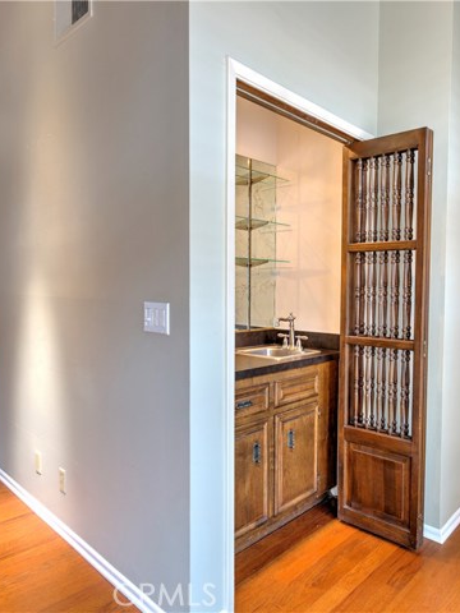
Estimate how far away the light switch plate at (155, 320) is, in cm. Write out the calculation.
Endpoints: (156, 302), (156, 333)
True size ≈ 12.0 cm
Size in pixels = 333 - 302 = 31 px
Focal length ≈ 450 px
Depth = focal length · true size / size in pixels = 450 · 12.0 / 31 = 174.2 cm
